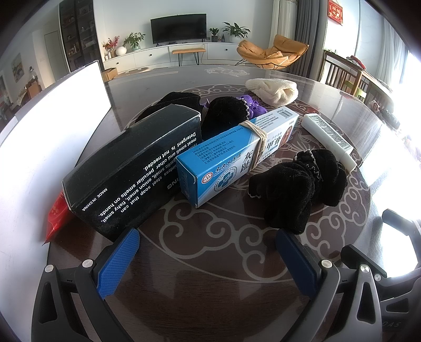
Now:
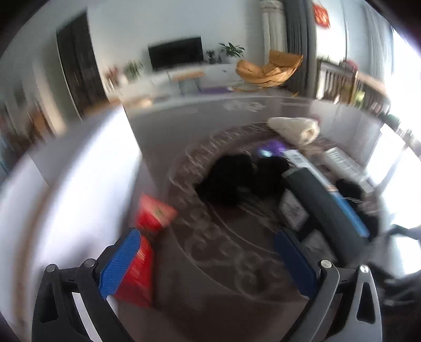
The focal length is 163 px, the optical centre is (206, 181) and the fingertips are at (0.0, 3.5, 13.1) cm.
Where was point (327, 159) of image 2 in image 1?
[306, 121]
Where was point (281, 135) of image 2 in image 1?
[257, 95]
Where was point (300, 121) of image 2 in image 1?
[278, 80]
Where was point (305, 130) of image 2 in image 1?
[281, 89]
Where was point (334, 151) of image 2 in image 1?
[315, 116]
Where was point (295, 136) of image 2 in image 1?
[270, 94]
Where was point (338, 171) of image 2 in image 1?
[318, 136]
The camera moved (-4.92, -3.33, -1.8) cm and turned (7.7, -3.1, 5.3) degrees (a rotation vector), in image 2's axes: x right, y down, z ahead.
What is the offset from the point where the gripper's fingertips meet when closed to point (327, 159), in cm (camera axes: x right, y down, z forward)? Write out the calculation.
Same point in image 1: (306, 121)
Lens distortion: too large to triangulate
Depth by eye ≈ 19.4 cm
Right of the camera ≈ 18.4 cm
Down from the camera ≈ -3.3 cm
Offset = (right, down, depth) - fingertips = (18.4, -3.3, 19.4) - (0.0, 3.5, 13.1) = (18.4, -6.8, 6.3) cm
Between the fingers? no
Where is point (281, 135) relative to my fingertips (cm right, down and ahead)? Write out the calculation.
Same point in image 1: (257, 95)
Lens distortion: too large to triangulate
Depth by eye ≈ 25.9 cm
Right of the camera ≈ 13.3 cm
Down from the camera ≈ -8.1 cm
Offset = (right, down, depth) - fingertips = (13.3, -8.1, 25.9) - (0.0, 3.5, 13.1) = (13.3, -11.6, 12.8) cm
Between the fingers? no
